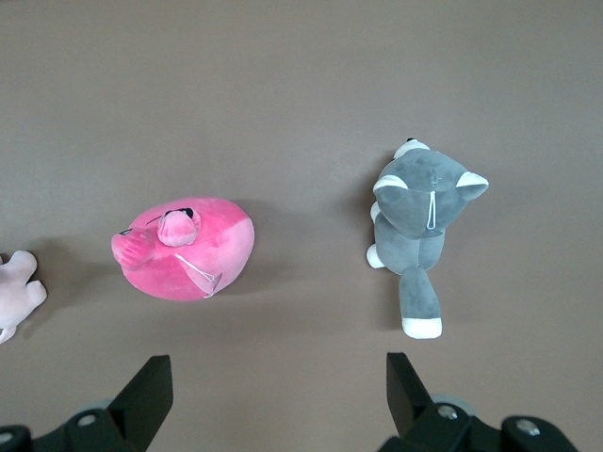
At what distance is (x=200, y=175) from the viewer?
595 millimetres

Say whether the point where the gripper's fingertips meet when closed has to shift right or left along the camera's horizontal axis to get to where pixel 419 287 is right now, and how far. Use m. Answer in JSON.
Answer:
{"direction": "right", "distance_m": 0.169}

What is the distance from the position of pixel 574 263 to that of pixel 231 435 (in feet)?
2.107

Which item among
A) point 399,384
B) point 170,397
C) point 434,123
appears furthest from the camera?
point 434,123

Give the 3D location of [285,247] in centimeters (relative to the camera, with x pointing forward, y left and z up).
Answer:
(60.0, 3.1, -3.2)

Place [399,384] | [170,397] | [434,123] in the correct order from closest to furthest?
[399,384] < [170,397] < [434,123]

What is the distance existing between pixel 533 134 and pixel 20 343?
0.923 metres

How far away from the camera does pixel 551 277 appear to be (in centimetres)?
59.4

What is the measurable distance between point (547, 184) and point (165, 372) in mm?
644

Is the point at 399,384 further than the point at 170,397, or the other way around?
the point at 170,397

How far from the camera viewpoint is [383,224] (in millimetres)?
517

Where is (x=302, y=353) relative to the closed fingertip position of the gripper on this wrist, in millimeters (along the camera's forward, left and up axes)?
(446, -9, -152)

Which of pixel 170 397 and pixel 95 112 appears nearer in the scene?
pixel 170 397

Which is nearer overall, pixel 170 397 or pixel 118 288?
pixel 170 397

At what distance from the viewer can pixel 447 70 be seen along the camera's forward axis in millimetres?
579

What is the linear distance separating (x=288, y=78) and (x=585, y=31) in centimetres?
47.4

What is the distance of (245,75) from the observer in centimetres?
58.5

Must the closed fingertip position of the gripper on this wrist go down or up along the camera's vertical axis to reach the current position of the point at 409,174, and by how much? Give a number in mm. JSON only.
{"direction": "up", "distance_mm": 124}

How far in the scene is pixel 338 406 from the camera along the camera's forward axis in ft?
2.015

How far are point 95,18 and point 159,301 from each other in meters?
0.474

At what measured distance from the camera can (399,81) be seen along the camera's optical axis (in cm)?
58.1

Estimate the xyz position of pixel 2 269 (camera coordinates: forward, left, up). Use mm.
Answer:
(551, 460, -65)

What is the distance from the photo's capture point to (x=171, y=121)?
1.940 ft

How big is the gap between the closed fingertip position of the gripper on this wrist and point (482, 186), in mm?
368

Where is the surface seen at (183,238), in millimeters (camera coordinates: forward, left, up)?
(414, 137, -13)

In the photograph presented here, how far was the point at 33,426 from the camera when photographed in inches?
24.61

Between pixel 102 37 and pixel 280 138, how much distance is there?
333mm
